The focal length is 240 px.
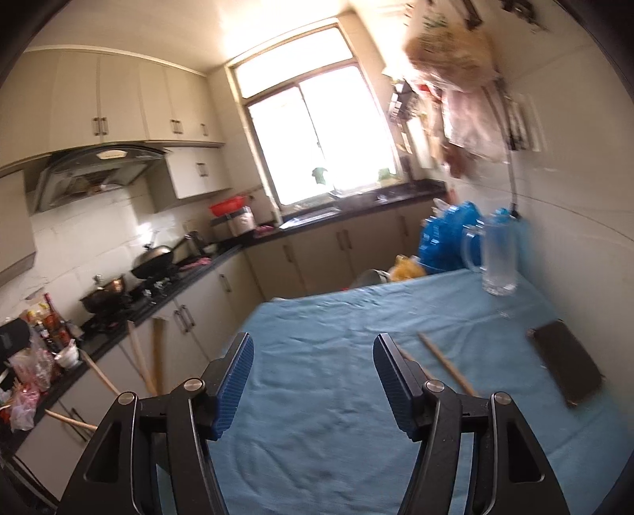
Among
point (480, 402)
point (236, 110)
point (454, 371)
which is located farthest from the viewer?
point (236, 110)

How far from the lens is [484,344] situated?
0.299 m

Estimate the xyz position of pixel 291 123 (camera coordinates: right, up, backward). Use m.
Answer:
(-0.196, 1.348, -1.894)

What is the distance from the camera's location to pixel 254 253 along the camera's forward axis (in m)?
1.730

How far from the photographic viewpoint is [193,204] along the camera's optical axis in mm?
1989

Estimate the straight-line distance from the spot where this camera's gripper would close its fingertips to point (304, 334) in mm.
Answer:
385

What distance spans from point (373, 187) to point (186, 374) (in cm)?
188.6

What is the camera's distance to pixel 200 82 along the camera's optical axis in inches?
63.37

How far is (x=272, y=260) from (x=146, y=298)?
2.979ft

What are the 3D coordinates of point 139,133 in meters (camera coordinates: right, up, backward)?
(-1.084, 0.873, -1.042)

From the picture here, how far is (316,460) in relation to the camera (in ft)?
0.750

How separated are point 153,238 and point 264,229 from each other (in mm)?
906

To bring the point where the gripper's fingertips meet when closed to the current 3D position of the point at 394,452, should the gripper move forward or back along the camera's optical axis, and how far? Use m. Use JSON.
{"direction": "forward", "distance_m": 0.080}

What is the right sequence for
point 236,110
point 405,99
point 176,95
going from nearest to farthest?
1. point 405,99
2. point 176,95
3. point 236,110

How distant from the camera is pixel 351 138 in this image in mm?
1815

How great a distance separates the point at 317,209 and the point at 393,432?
1930 mm

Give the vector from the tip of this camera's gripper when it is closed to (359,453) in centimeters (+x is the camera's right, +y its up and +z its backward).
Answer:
(5.4, -17.3, -9.5)

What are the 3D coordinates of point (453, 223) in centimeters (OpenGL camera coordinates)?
(43.3, 15.4, -64.7)

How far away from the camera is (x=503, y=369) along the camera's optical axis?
9.53 inches

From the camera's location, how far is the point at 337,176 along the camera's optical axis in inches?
78.09

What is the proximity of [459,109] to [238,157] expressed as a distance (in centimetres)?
198.4

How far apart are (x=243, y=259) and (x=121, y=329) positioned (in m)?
1.053

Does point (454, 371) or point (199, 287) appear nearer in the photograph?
point (454, 371)

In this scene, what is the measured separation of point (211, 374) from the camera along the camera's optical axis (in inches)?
3.24

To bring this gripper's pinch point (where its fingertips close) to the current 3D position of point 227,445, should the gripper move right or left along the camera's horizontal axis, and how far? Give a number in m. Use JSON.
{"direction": "left", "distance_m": 0.124}

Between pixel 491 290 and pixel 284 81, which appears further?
pixel 284 81
